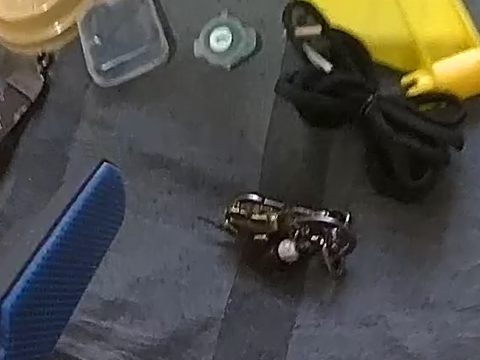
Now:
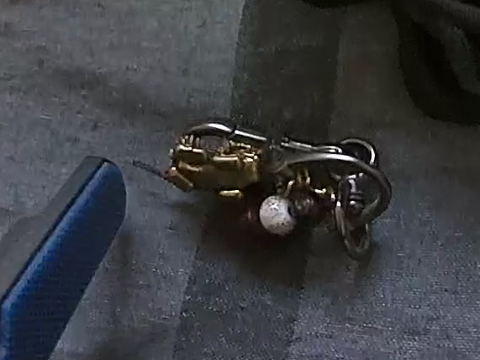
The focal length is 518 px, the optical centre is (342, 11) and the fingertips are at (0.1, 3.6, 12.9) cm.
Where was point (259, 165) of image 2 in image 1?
[278, 221]
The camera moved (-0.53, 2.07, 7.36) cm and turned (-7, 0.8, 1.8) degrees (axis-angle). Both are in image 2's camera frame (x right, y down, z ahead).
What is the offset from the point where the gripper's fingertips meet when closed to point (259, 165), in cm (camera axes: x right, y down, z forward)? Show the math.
Match in image 1: (278, 221)
Lens distortion: too large to triangulate
Estimated depth ≈ 10.0 cm
Right of the camera ≈ -1.7 cm
Down from the camera ≈ 3.1 cm
From the fingertips = (right, down, depth) − fingertips = (-1.7, 3.1, 10.0) − (0.1, 3.6, 12.9) = (-1.8, -0.5, -2.9) cm
Between the fingers? maybe
